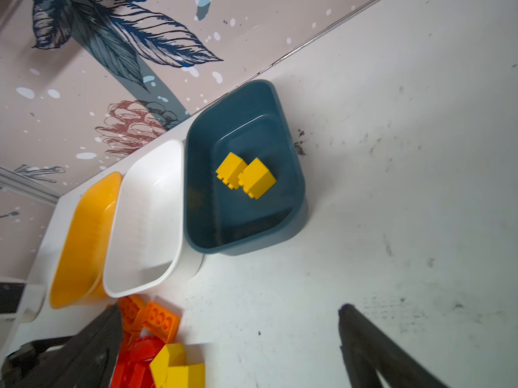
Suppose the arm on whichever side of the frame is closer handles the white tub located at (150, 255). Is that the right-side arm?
No
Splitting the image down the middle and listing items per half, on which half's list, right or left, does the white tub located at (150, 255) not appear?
Right
